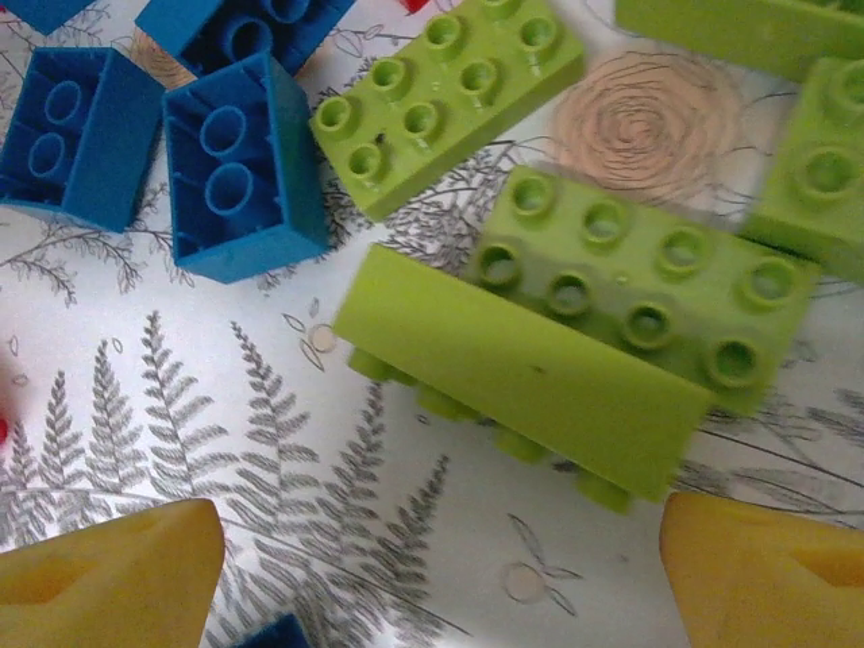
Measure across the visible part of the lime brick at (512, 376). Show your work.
True size ≈ 6.4 cm
Edges: (348, 294), (679, 459)
Apparent size = √((679 − 348)² + (459 − 294)²) = 370 px
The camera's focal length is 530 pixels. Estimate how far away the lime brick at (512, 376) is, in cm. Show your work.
Distance = focal length × true size / apparent size = 530 × 6.4 / 370 = 9.2 cm
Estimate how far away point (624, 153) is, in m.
0.120
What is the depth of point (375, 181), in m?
0.124
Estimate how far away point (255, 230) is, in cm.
12.8
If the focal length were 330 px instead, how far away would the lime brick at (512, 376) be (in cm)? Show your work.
Distance = focal length × true size / apparent size = 330 × 6.4 / 370 = 5.7 cm
